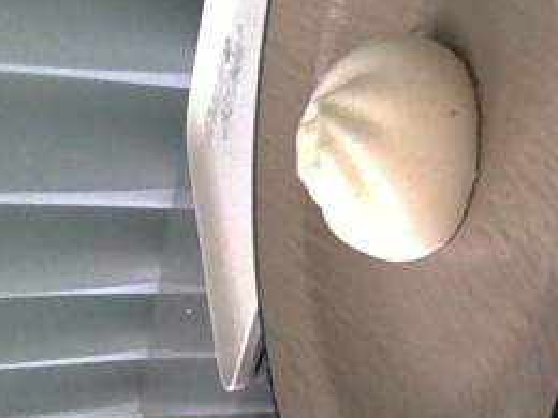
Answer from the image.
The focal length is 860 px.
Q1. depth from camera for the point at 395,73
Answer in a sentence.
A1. From where the picture was taken, the point at 395,73 is about 20.1 cm away.

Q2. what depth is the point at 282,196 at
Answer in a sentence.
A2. The distance between the lens and the point at 282,196 is 31.1 cm.

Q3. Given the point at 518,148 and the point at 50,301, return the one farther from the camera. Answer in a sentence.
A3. From the camera's viewpoint, the farther of the point at 518,148 and the point at 50,301 is the point at 50,301.

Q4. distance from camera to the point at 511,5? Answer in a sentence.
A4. Measured from the camera, the point at 511,5 is 19.5 cm away.

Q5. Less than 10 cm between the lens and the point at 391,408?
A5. No.

